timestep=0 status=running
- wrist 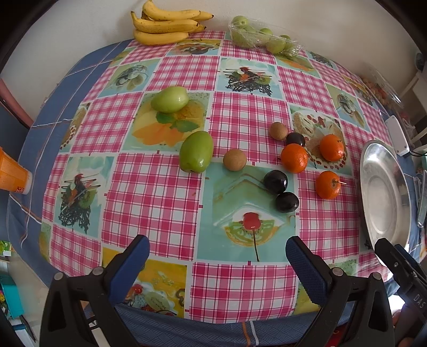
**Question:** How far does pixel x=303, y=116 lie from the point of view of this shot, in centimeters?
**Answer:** 22.4 cm

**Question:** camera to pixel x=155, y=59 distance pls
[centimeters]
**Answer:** 25.9 cm

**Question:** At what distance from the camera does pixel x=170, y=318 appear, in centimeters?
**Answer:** 13.6 cm

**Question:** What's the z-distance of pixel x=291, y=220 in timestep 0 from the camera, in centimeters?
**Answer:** 17.8 cm

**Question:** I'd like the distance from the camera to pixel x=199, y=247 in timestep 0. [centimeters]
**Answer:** 16.6 cm

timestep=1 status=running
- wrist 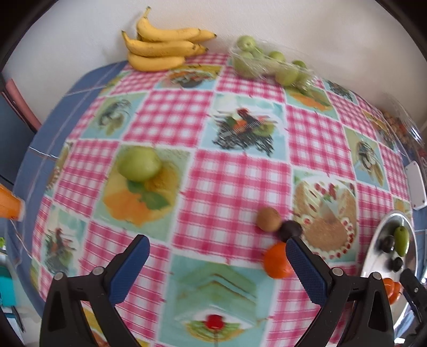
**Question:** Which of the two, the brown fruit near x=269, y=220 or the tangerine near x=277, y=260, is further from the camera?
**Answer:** the brown fruit

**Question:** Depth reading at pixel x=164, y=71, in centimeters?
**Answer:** 28.7 cm

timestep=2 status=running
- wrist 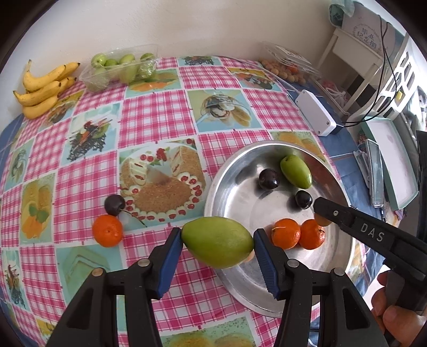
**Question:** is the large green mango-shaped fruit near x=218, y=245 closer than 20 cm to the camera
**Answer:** yes

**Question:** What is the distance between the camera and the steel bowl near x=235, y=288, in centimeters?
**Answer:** 13.4 cm

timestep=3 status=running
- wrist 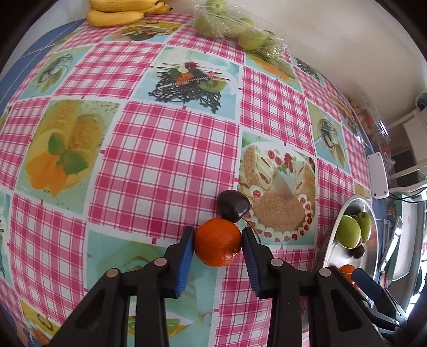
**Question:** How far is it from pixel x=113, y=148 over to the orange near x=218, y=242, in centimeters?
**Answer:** 11.6 cm

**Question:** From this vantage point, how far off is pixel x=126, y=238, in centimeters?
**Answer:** 10.9 cm

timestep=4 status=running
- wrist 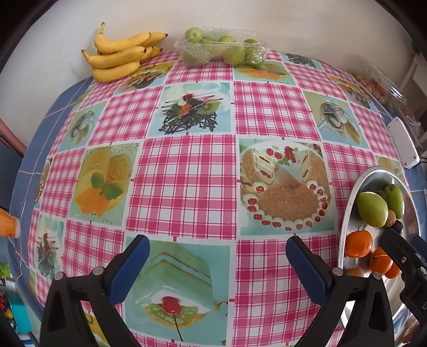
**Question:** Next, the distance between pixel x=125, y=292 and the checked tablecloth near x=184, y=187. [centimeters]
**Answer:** 12.4 cm

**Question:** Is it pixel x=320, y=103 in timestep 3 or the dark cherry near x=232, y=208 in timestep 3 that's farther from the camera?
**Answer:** pixel x=320, y=103 in timestep 3

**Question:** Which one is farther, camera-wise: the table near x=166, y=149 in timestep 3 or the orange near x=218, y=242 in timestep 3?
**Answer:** the table

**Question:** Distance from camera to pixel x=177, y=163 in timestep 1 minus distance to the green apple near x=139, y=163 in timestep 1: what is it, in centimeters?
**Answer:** 3.4 cm

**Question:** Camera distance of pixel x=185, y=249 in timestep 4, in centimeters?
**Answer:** 15.0 cm

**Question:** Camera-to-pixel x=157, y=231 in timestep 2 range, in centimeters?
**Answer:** 17.3 cm

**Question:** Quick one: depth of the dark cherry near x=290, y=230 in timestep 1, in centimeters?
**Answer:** 14.7 cm

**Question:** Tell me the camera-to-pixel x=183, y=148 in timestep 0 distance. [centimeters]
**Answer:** 16.8 cm

